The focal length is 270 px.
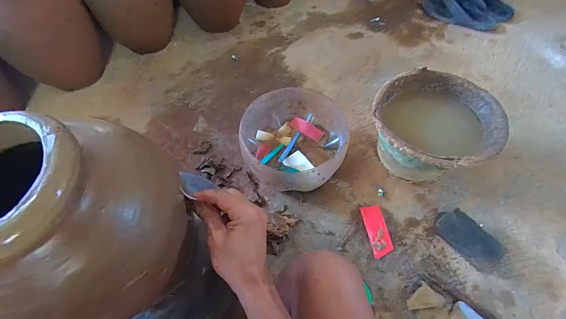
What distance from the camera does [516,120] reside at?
2.413 feet

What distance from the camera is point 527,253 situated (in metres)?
0.571

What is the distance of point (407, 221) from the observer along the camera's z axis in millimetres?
606

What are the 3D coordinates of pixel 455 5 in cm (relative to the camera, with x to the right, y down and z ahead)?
(64.4, -57.4, 100.4)

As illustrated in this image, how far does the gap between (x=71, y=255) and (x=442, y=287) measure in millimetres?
608

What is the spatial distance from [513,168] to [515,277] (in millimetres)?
273

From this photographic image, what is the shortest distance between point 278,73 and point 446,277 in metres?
0.696

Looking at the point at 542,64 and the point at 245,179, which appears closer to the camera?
the point at 245,179

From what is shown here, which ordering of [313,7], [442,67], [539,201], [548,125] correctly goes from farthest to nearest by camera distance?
[313,7] > [442,67] > [548,125] > [539,201]

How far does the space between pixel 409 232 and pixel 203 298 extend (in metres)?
0.445

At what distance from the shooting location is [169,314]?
17.36 inches

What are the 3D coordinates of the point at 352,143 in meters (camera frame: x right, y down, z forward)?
(0.183, -0.042, 0.702)

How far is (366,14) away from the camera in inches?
40.52

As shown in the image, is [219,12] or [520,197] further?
[219,12]

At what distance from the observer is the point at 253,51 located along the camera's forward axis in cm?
91.6

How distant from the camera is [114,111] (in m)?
0.785

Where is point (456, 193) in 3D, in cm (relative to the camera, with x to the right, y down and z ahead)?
(41.3, 8.0, 64.0)

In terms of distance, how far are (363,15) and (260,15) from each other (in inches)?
15.64

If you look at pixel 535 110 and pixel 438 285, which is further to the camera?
pixel 535 110

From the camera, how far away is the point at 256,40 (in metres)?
0.948

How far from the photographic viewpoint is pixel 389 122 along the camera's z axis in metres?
0.775

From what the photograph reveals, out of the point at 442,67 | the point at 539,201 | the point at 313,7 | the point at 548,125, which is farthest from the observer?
the point at 313,7

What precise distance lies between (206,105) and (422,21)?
0.856 meters
